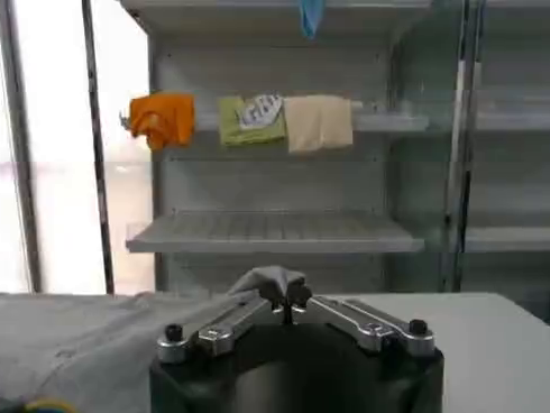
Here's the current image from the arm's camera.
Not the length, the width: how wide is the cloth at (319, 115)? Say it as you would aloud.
Seven inches.

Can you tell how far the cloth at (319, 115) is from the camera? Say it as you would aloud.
Forty-two inches.

